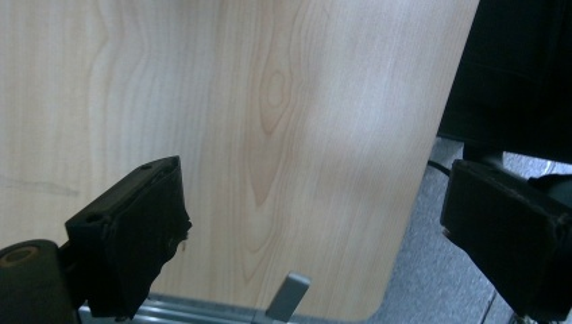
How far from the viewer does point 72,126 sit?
0.21 m

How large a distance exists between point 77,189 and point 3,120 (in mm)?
70

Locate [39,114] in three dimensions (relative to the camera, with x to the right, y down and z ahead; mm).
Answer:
(-180, -35, 213)

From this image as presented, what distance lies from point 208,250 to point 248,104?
0.12m

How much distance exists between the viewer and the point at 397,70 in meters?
0.20

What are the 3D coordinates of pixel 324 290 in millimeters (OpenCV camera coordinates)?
(33, 110, 250)

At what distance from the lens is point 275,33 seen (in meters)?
0.20

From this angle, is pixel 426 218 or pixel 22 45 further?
pixel 426 218

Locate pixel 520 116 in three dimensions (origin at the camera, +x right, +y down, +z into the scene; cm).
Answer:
(23.0, -4.5, 28.5)

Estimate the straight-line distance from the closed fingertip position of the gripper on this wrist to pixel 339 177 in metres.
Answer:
0.12

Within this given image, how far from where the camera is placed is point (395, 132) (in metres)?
0.22

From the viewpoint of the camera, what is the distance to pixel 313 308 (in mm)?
254

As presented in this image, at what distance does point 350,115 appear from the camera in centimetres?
21.3

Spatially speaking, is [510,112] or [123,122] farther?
[510,112]

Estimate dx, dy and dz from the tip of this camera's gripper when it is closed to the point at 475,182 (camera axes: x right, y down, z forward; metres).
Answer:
(0.044, -0.002, -0.031)

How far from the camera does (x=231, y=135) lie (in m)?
0.22

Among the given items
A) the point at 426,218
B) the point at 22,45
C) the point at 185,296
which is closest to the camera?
the point at 22,45

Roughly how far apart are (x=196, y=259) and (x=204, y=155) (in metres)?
0.09

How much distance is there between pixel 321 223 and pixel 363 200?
0.04m

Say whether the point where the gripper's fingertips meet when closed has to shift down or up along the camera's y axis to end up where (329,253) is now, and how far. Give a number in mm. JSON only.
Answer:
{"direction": "down", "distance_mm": 67}

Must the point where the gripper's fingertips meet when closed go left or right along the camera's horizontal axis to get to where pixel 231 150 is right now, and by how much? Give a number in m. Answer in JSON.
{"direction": "left", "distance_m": 0.051}

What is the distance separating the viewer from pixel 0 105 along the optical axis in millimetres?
211

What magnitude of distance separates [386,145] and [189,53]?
15.6cm

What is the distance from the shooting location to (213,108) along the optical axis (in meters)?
0.21

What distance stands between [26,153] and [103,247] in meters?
0.23

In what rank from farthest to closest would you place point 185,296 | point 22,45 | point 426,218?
1. point 426,218
2. point 185,296
3. point 22,45
